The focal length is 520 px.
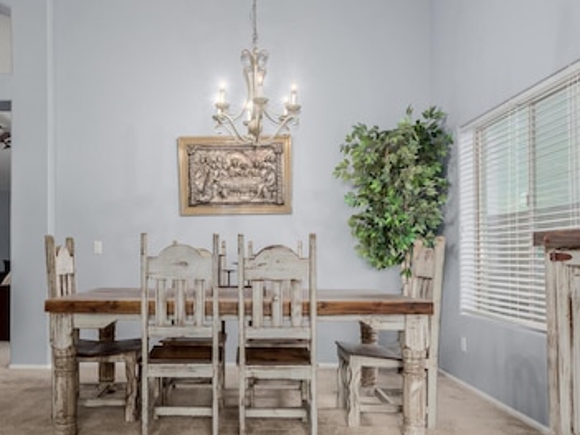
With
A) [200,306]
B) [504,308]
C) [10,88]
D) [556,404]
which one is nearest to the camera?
[556,404]

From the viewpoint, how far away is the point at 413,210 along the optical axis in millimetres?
4348

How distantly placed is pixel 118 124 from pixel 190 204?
1.00 metres

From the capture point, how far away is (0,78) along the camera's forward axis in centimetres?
448

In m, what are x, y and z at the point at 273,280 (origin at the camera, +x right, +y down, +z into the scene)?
(-0.09, 0.33, 2.65)

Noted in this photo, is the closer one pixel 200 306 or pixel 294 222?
pixel 200 306

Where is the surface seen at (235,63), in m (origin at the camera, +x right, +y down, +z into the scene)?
(-0.52, -1.42, 4.82)

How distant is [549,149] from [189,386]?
114 inches

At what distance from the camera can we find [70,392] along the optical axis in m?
2.71

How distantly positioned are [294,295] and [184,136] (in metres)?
2.56

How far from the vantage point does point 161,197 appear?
4702 millimetres

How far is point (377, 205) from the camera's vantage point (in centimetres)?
442

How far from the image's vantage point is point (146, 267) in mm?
2614

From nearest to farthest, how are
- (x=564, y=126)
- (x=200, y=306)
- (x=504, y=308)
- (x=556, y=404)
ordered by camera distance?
(x=556, y=404) → (x=200, y=306) → (x=564, y=126) → (x=504, y=308)

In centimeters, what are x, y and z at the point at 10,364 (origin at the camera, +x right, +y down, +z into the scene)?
(-250, 131, 432)

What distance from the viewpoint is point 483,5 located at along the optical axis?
3.95m

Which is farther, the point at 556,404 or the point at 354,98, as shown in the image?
the point at 354,98

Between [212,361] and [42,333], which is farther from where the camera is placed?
[42,333]

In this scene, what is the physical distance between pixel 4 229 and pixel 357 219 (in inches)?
412

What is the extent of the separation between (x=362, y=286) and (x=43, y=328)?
2918 millimetres

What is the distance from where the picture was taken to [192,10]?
4835 millimetres

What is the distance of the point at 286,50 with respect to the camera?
491cm

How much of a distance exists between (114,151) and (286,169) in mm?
1600
